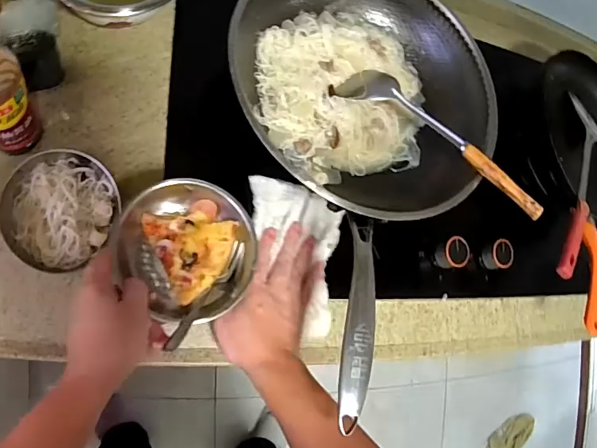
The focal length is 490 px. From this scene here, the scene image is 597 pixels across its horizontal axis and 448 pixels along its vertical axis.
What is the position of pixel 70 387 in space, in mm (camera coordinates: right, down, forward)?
(-172, 126, 331)

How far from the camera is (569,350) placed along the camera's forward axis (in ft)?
5.839

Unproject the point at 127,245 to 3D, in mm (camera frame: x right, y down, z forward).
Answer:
(-164, 21, 453)

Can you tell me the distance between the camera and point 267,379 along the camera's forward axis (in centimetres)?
47.6

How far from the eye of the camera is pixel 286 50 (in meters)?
0.554

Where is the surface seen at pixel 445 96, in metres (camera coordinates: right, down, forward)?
(0.193, -0.163, 0.602)

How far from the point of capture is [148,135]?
56.4 centimetres

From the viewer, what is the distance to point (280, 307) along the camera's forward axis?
531 mm

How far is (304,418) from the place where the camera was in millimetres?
454

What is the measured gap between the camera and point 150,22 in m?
0.589

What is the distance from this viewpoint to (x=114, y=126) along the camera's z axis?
552mm

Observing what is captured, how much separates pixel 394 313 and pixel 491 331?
0.176 m

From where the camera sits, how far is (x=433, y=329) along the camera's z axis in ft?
2.137
